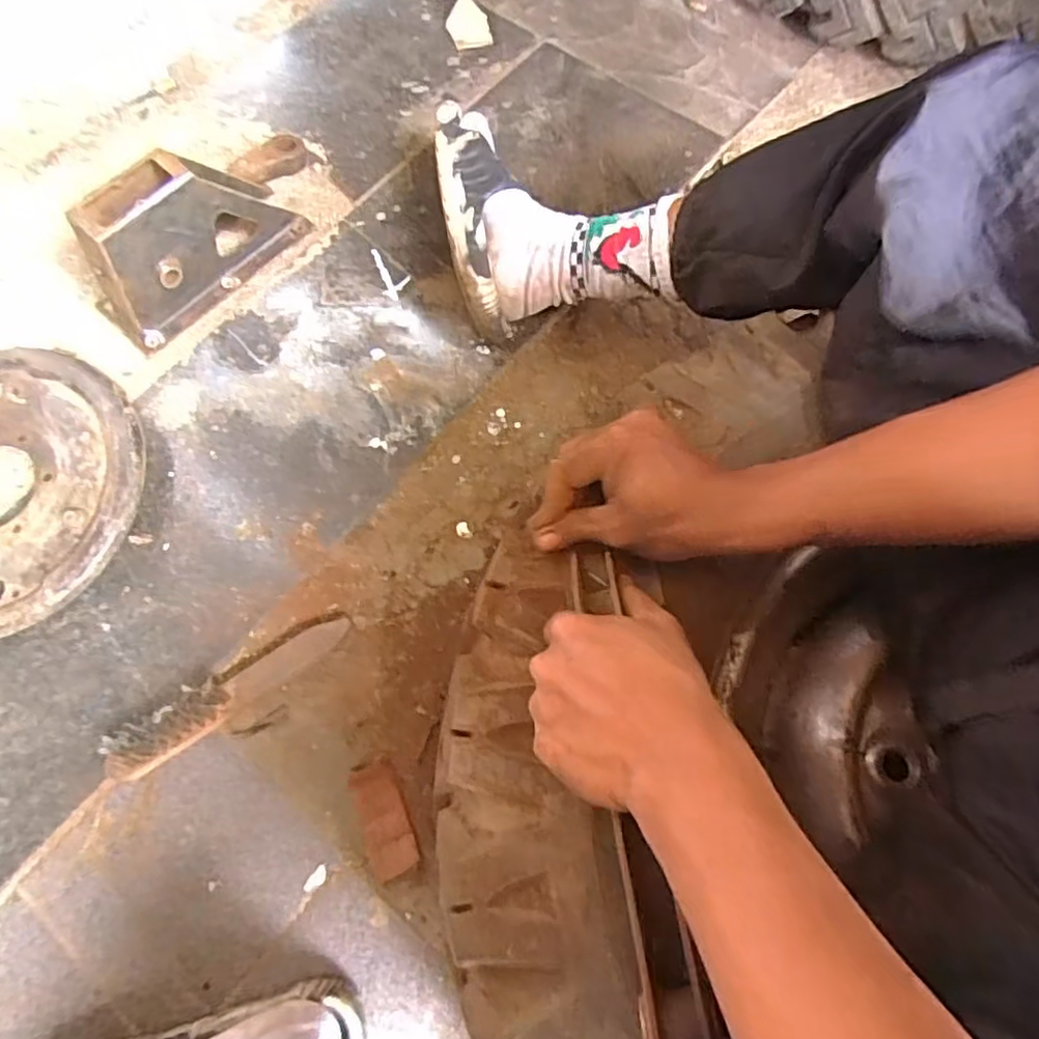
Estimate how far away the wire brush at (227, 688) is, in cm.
62.2
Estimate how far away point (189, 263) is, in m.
0.702
